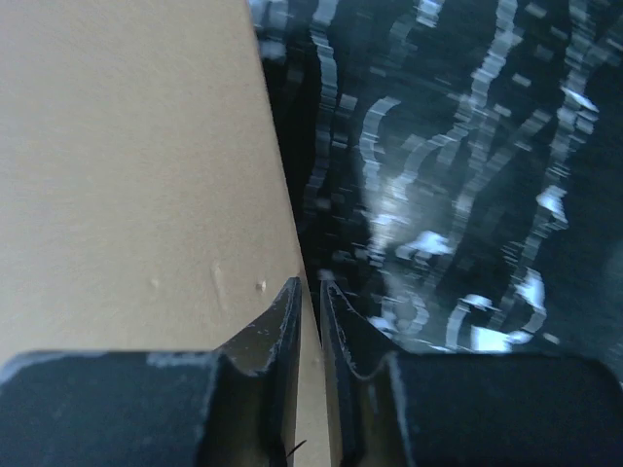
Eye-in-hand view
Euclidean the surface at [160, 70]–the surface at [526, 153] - 153 millimetres.
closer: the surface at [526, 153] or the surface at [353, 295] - The surface at [526, 153].
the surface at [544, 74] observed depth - 134 millimetres.
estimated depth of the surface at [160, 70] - 163 millimetres.
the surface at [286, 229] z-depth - 172 millimetres.
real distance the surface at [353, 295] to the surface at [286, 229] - 47 millimetres.
